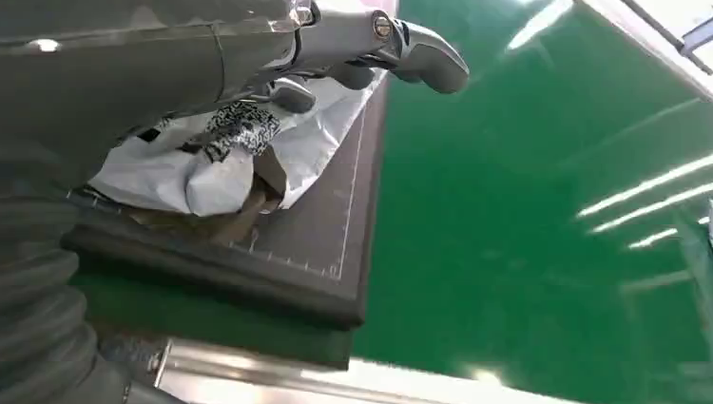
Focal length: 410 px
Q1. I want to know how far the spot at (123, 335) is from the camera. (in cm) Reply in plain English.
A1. The z-distance from the camera to the spot at (123, 335) is 16.6 centimetres.

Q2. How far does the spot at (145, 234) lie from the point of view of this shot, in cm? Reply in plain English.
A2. The range from the camera to the spot at (145, 234) is 17.0 centimetres.

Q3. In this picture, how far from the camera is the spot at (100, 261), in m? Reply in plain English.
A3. The camera sees the spot at (100, 261) at a depth of 0.166 metres.

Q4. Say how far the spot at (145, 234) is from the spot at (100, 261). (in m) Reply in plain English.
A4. As the crow flies, the spot at (145, 234) to the spot at (100, 261) is 0.020 metres.

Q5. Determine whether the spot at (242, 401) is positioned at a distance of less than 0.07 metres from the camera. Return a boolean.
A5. False

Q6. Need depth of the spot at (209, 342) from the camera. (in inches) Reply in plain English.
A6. The spot at (209, 342) is at a depth of 7.1 inches.

